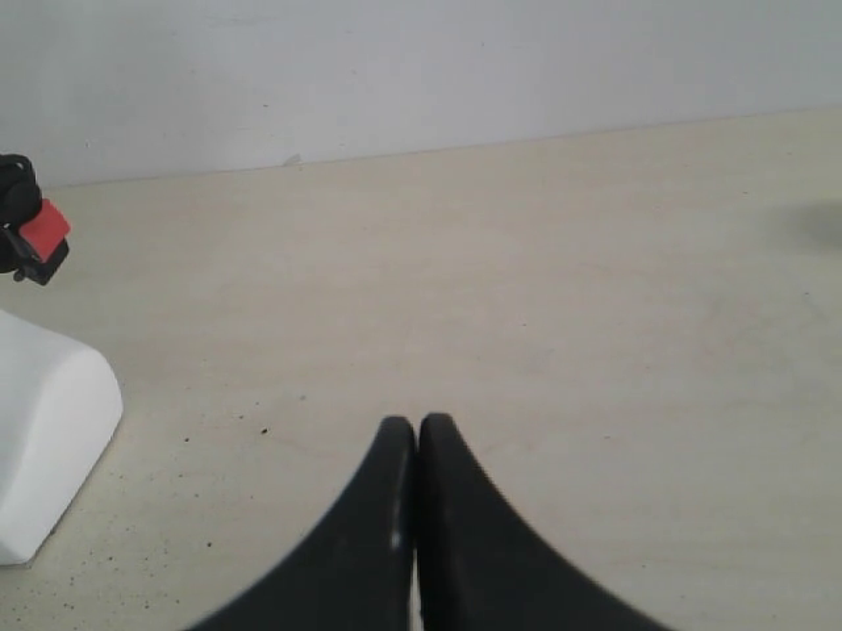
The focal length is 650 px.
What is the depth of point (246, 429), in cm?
38.3
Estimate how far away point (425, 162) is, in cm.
66.2
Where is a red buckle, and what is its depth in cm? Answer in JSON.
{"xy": [45, 233], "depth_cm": 32.0}
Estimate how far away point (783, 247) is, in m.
0.455
